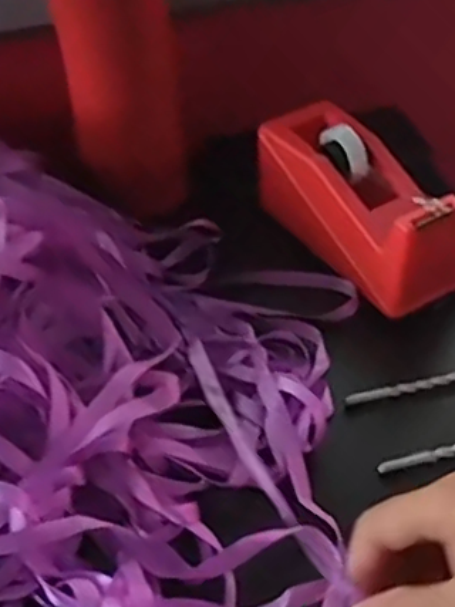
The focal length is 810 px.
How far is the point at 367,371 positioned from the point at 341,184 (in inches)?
4.52

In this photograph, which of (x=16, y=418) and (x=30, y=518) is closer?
(x=30, y=518)

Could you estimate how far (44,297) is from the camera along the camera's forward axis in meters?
0.47

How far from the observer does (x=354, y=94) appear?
904 mm

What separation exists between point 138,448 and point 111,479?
0.02m

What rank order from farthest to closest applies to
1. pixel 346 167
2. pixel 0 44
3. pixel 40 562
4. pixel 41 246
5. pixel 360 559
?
pixel 0 44, pixel 346 167, pixel 41 246, pixel 40 562, pixel 360 559

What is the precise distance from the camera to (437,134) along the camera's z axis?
2.949 feet

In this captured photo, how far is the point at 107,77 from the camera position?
1.745 ft

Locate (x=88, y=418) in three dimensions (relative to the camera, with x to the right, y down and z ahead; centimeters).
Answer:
(-6.9, 5.8, 40.8)

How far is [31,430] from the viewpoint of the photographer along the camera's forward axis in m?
0.41

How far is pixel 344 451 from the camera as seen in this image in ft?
1.42

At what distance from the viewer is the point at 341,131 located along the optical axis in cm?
52.2

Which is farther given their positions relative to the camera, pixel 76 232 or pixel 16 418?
pixel 76 232

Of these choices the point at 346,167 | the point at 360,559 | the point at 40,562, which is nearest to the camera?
the point at 360,559

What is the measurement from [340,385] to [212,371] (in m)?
0.09

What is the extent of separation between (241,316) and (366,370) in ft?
0.28

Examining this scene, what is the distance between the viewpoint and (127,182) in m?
0.57

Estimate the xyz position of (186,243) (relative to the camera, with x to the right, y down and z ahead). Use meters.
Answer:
(-0.026, -0.037, 0.537)

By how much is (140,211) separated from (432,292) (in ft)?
0.72

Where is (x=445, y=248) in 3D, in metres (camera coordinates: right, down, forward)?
(0.128, -0.032, 0.480)

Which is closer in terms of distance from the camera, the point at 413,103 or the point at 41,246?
the point at 41,246

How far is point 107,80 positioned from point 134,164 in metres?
0.06

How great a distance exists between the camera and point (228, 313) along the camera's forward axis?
0.51 meters
